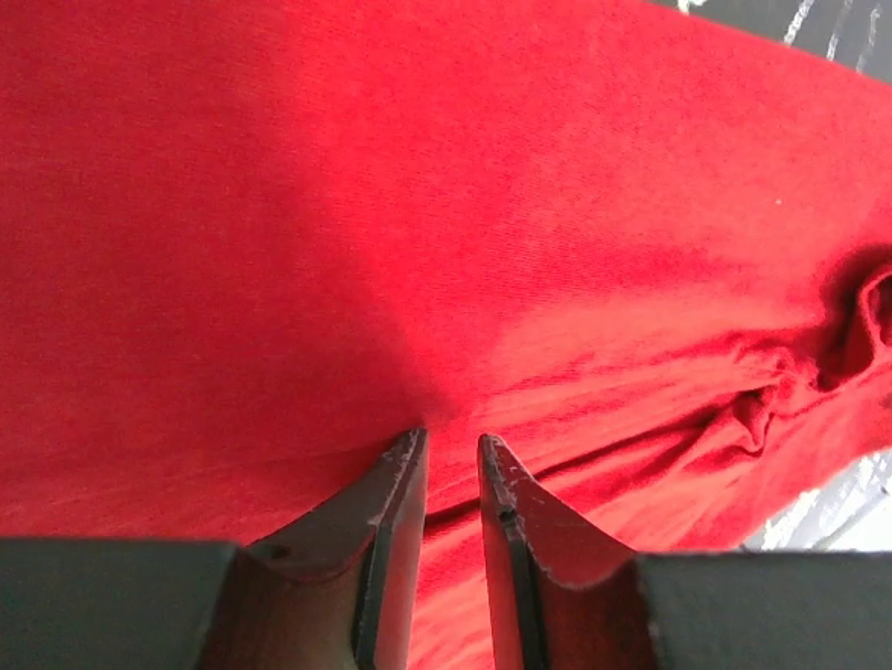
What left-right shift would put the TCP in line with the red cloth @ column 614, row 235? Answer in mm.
right by 42

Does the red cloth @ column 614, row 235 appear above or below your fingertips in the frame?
above

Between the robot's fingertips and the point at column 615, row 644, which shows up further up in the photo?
the robot's fingertips

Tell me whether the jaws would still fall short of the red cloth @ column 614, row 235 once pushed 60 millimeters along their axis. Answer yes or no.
no

